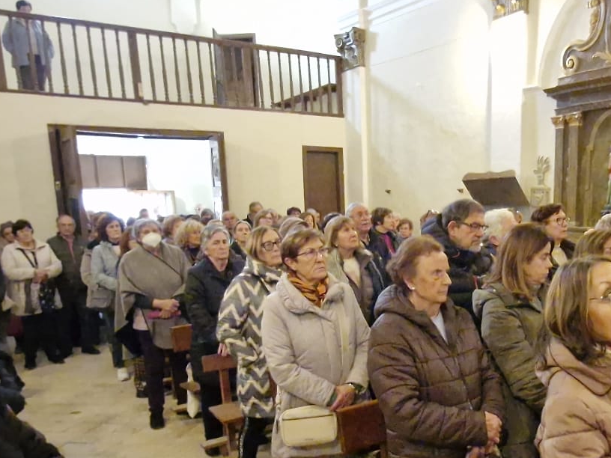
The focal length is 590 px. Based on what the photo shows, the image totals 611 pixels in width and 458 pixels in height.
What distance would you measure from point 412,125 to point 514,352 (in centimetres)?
897

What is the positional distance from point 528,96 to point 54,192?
7238 millimetres

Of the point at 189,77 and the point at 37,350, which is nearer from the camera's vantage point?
the point at 37,350

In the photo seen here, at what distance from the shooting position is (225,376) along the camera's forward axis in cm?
433

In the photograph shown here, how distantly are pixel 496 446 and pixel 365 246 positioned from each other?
3674mm

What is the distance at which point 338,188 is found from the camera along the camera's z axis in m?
12.1

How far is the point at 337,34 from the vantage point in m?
12.5

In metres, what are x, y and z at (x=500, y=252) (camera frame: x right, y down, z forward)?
(0.83, 0.10, 2.39)

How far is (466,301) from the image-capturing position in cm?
326

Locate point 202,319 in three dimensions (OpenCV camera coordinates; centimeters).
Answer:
(-67, 65, 433)

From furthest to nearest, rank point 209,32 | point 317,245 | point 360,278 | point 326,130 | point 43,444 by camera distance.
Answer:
point 209,32
point 326,130
point 360,278
point 317,245
point 43,444

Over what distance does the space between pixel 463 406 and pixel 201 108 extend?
942cm

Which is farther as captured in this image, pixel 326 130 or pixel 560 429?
pixel 326 130

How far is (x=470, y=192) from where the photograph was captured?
9189mm

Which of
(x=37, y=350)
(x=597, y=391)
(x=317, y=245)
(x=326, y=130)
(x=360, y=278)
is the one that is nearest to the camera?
(x=597, y=391)

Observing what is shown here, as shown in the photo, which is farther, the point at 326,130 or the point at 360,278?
the point at 326,130

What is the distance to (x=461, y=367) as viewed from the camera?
7.26 ft

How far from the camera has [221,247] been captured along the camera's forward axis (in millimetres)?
4475

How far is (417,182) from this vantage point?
425 inches

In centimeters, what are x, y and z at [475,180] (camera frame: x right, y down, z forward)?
(266, -74, 898)

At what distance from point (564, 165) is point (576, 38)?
1692 millimetres

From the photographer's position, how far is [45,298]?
7.57 meters

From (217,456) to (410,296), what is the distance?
274 cm
